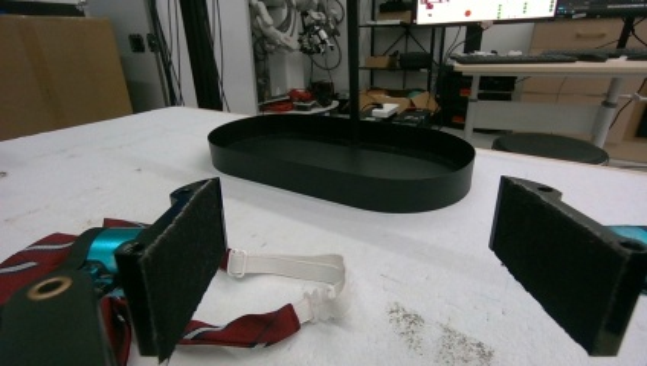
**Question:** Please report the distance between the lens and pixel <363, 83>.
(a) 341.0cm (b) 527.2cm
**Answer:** a

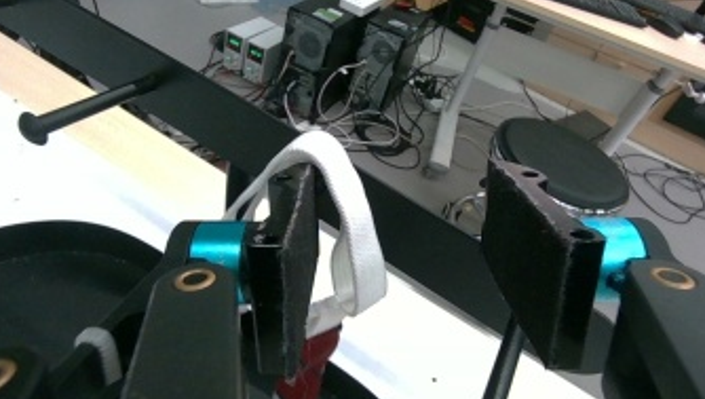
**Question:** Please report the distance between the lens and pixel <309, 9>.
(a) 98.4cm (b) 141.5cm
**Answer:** b

